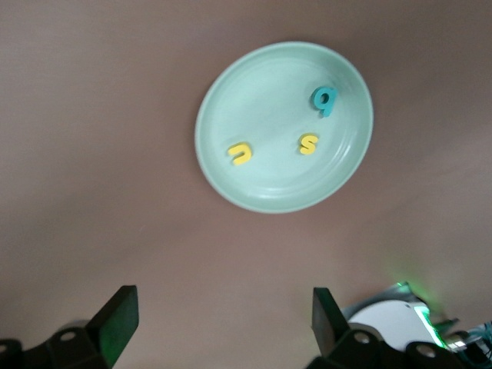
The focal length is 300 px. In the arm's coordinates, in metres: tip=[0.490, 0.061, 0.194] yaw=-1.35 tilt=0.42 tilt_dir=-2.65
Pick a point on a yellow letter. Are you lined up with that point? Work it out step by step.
Yellow letter: pixel (241, 147)
Going straight down, the gripper lands at: (214, 150)
Offset right in the picture ≈ 0.032 m
Offset up in the picture ≈ 0.000 m
Picture right, in the arm's axes = (cos(yaw), sin(yaw)) = (cos(-1.35), sin(-1.35)) = (0.219, -0.976)
Picture up, in the arm's axes = (-sin(yaw), cos(yaw)) = (0.976, 0.219)
Move = offset right * picture right + offset up * picture up = 0.032 * (0.219, -0.976) + 0.000 * (0.976, 0.219) = (0.007, -0.031) m
New position = tip + move = (0.490, 0.061) + (0.007, -0.031) = (0.497, 0.030) m
Length of the move = sqrt(0.007^2 + (-0.031)^2) = 0.032 m
Lined up (within 0.02 m)? 0.032 >= 0.02, so no
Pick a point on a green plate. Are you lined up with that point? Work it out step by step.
Green plate: pixel (258, 104)
Going straight down, the gripper lands at: (214, 150)
Offset right in the picture ≈ 0.051 m
Offset up in the picture ≈ 0.050 m
Picture right, in the arm's axes = (cos(yaw), sin(yaw)) = (cos(-1.35), sin(-1.35)) = (0.219, -0.976)
Picture up, in the arm's axes = (-sin(yaw), cos(yaw)) = (0.976, 0.219)
Move = offset right * picture right + offset up * picture up = 0.051 * (0.219, -0.976) + 0.050 * (0.976, 0.219) = (0.060, -0.039) m
New position = tip + move = (0.490, 0.061) + (0.060, -0.039) = (0.550, 0.022) m
Length of the move = sqrt(0.060^2 + (-0.039)^2) = 0.072 m
Lined up (within 0.02 m)? 0.072 >= 0.02, so no
